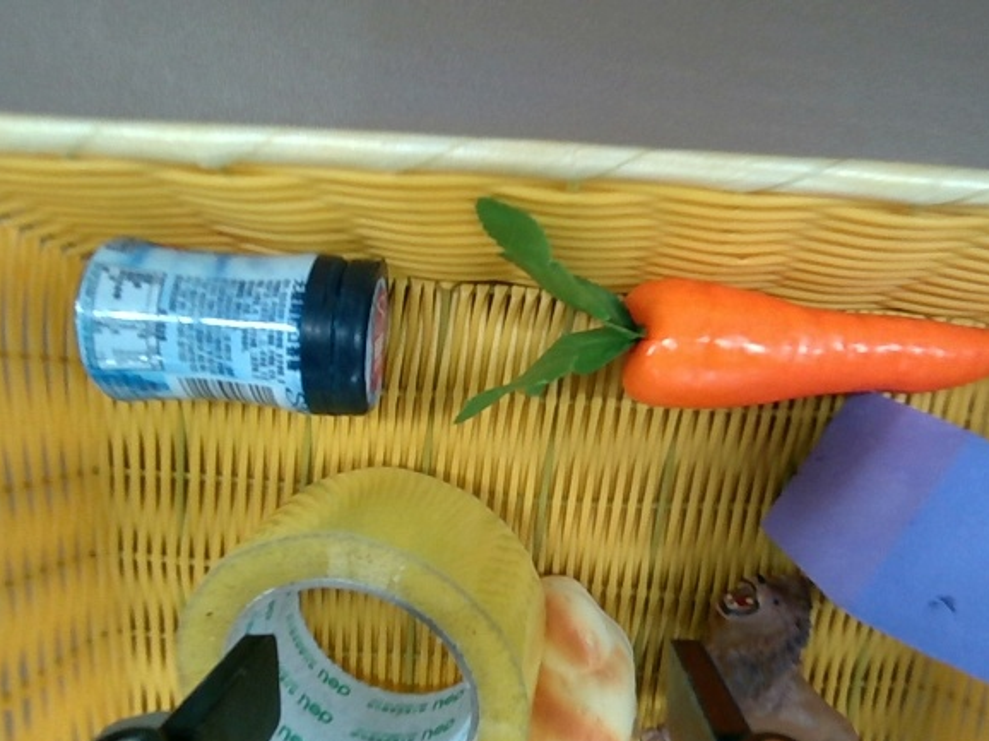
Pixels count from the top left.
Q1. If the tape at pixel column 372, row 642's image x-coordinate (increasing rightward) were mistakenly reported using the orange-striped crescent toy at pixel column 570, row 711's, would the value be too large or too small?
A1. too large

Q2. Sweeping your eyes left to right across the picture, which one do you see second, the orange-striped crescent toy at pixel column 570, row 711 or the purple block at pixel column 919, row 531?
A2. the purple block

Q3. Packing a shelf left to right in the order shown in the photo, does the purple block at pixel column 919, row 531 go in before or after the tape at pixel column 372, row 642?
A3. after

